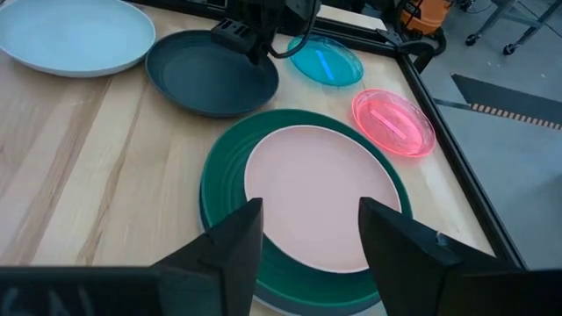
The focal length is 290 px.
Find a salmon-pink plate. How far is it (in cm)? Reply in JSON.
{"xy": [311, 172], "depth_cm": 36.7}
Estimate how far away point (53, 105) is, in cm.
34.2
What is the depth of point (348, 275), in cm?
29.0
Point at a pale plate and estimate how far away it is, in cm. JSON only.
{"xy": [79, 39], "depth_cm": 41.6}
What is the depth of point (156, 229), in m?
0.288
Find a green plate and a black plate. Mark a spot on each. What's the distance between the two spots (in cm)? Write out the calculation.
Green plate: pixel (319, 290), depth: about 26.5 cm
Black plate: pixel (205, 75), depth: about 43.7 cm
Offset in the image plane: about 29.4 cm
Depth offset = 43.7 - 26.5 = 17.2 cm
Straight-line distance = sqrt(offset in the image plane^2 + depth offset^2) = sqrt(29.4^2 + 17.2^2) = 34.1 cm
